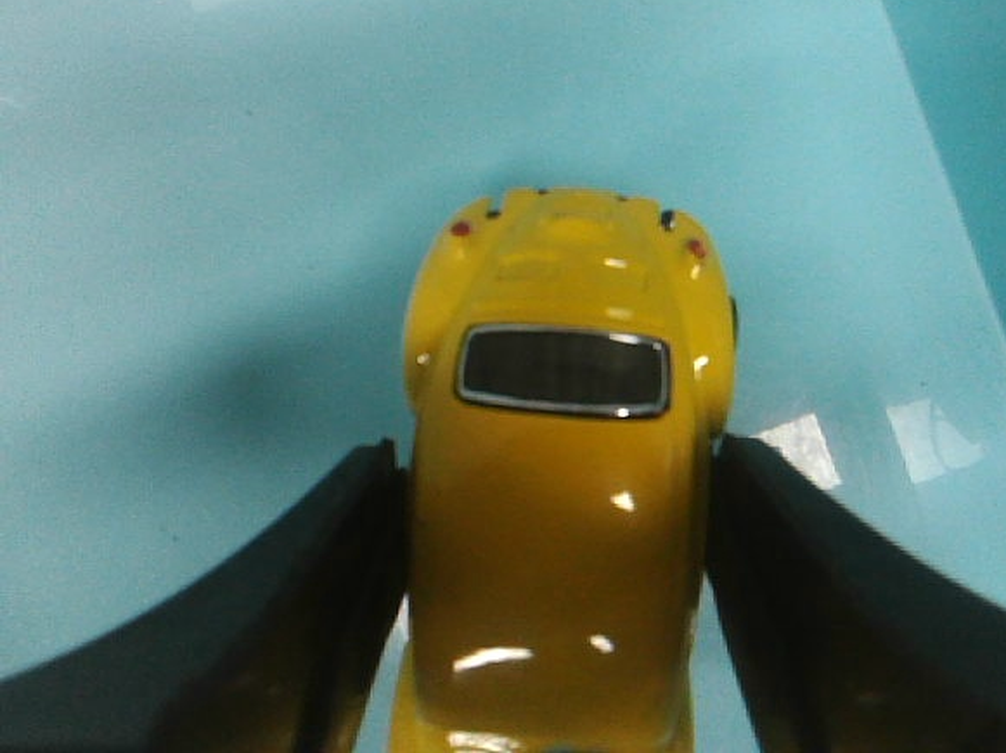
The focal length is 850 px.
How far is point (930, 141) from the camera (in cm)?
18.0
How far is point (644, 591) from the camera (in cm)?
10.3
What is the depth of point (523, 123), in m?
0.179
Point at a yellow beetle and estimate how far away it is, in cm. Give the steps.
Location: (572, 329)
Opposite edges: (413, 468), (705, 478)
Apparent span = sqrt((705 - 413)**2 + (478 - 468)**2) = 292 px
Physical span ~ 3.8 cm
Depth = focal length * physical span / apparent span = 850 * 3.8 / 292 = 11.1 cm
